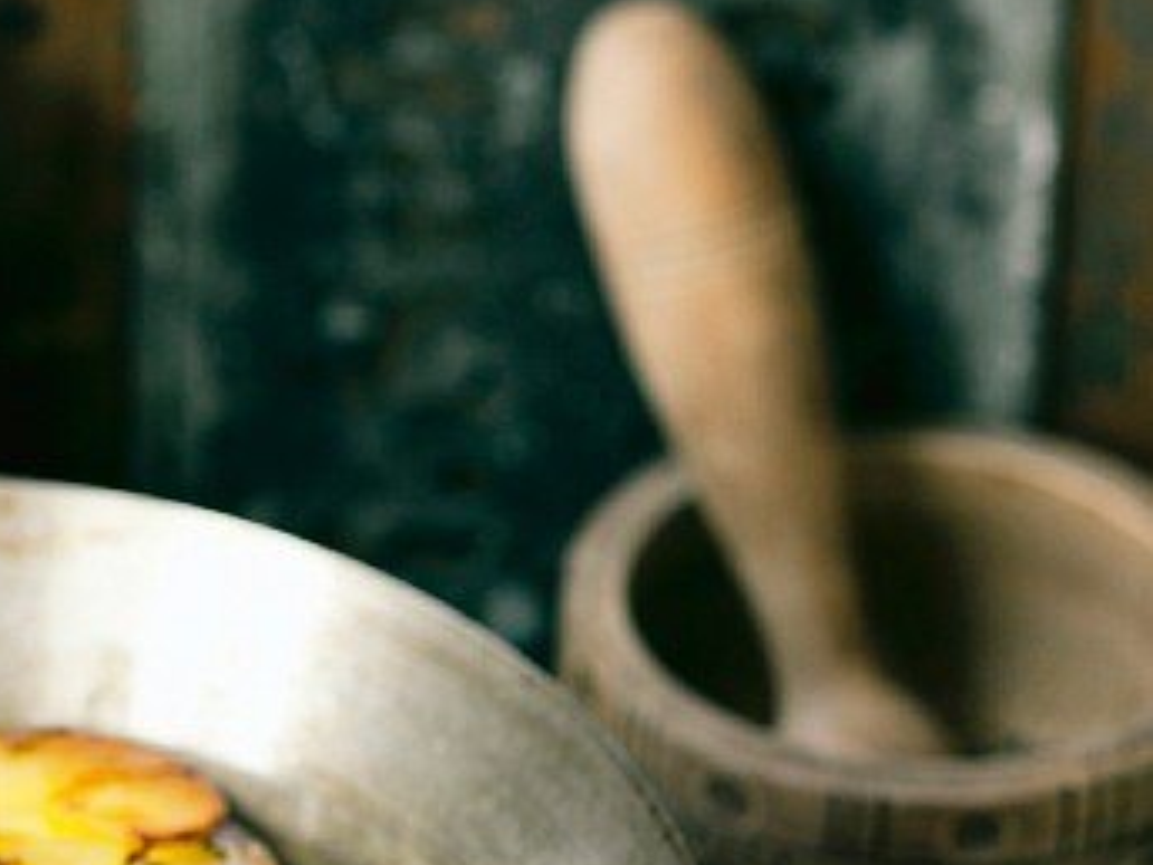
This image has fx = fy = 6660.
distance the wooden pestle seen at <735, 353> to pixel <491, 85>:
10 cm
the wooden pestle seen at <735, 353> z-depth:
117 cm
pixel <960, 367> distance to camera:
125 cm
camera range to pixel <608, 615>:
118 cm
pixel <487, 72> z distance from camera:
124 cm
